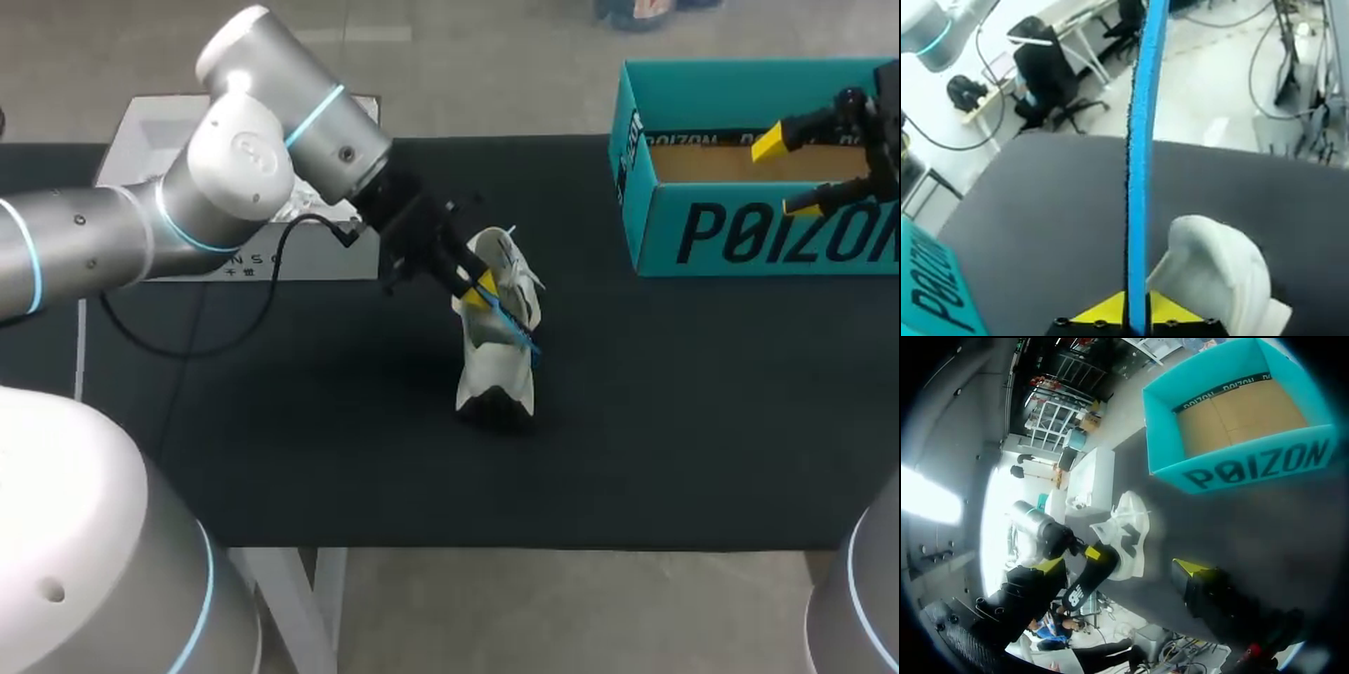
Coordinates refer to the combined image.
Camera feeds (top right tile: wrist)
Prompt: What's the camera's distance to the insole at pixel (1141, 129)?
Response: 0.093 metres.

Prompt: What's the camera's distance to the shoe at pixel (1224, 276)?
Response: 0.126 metres.

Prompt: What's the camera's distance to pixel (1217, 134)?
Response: 1.513 metres.

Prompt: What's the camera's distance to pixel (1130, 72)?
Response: 2.858 metres.

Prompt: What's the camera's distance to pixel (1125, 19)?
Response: 2.853 metres.

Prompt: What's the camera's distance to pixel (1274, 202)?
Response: 0.245 metres.

